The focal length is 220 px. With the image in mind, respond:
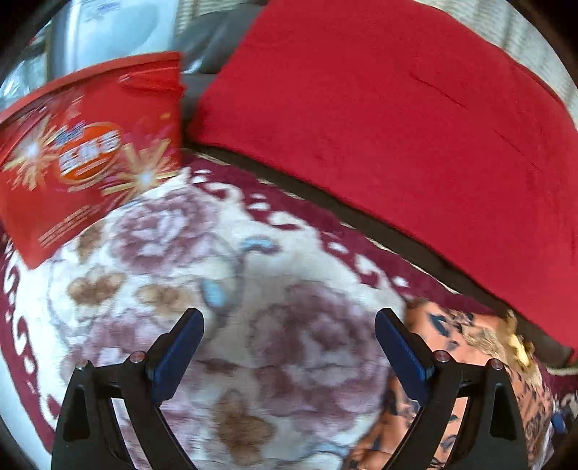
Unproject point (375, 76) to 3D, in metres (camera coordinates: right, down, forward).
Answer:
(0.120, -0.239, 0.221)

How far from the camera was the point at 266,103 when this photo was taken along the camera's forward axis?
277mm

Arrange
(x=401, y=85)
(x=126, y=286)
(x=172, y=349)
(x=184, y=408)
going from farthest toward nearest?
(x=401, y=85) → (x=126, y=286) → (x=184, y=408) → (x=172, y=349)

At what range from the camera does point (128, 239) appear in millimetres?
182

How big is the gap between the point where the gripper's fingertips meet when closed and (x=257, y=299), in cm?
5.7

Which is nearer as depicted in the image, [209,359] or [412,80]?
[209,359]

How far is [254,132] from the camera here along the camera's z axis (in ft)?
0.962

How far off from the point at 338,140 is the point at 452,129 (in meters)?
0.172

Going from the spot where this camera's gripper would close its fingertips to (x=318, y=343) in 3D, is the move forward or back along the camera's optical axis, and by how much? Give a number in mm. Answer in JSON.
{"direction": "forward", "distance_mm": 36}

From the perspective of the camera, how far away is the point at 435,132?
0.222m

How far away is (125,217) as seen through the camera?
195mm

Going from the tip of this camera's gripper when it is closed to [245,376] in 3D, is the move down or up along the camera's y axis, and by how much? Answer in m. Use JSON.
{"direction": "down", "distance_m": 0.058}

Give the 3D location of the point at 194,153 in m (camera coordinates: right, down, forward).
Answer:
(-0.156, -0.156, 0.315)

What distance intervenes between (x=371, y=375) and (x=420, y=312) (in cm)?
7.6

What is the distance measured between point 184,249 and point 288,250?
104 millimetres

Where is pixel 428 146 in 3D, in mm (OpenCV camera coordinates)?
(189, -137, 232)

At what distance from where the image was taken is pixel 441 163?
0.762ft

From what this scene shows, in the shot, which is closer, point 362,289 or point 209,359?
point 209,359

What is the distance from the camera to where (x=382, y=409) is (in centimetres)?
13.5

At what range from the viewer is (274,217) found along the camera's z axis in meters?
0.246

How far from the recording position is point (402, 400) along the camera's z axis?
0.132 metres

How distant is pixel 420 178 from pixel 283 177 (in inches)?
7.51

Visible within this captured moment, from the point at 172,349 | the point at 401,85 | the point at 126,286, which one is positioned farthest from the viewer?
the point at 401,85

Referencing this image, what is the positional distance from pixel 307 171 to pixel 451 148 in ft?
0.693

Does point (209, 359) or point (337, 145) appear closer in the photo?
point (209, 359)

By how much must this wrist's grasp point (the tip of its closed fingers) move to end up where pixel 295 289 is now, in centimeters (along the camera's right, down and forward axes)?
(0.6, 0.2, 6.3)

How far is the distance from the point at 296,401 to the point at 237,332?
0.070 metres
